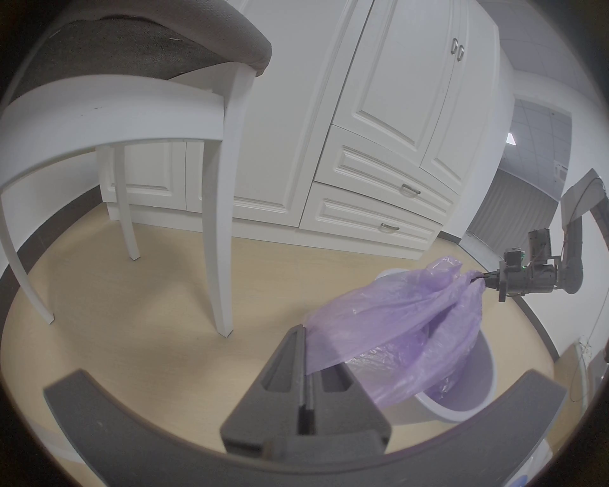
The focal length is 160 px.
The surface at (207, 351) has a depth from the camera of 10.0in.
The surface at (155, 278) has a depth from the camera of 13.1in.
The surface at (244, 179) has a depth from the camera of 18.4in.
